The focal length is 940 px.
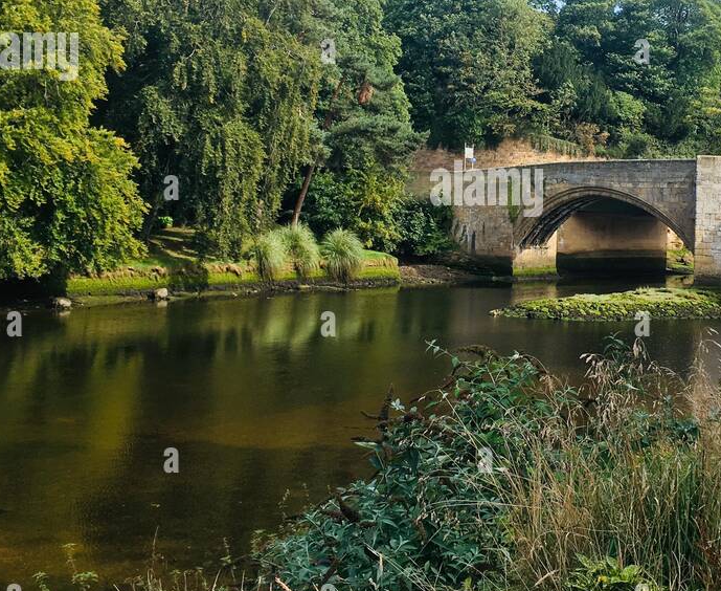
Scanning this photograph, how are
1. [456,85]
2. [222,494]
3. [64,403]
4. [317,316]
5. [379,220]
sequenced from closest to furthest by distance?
[222,494]
[64,403]
[317,316]
[379,220]
[456,85]

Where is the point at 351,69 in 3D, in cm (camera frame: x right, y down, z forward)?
(-35, -868, 3623)

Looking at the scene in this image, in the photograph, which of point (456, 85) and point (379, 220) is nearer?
point (379, 220)

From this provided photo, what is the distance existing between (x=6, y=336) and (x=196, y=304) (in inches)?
267

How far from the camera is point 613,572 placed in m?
4.46

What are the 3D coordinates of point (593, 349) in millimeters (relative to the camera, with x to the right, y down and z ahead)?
(5097, 1190, 20298)

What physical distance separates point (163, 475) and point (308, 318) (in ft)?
45.5

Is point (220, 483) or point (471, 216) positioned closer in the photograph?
point (220, 483)

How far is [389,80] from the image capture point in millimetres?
37882

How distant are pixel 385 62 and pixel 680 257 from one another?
1676 centimetres

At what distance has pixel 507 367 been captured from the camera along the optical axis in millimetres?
7731

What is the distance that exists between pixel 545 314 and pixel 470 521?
20.2 meters

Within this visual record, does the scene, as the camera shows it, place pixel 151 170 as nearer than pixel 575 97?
Yes

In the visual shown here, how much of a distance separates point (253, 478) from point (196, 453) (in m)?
1.52

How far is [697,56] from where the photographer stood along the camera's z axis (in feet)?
162

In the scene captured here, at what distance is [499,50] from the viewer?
4536 centimetres

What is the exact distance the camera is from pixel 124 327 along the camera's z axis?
927 inches

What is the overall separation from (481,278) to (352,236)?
6.30m

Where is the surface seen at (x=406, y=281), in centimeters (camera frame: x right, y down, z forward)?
(171, -53, 3483)

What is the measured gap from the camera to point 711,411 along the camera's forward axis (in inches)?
234

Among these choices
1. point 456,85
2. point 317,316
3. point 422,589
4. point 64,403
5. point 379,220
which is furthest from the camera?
point 456,85

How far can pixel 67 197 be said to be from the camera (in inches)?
966

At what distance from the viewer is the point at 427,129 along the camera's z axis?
44.5 meters
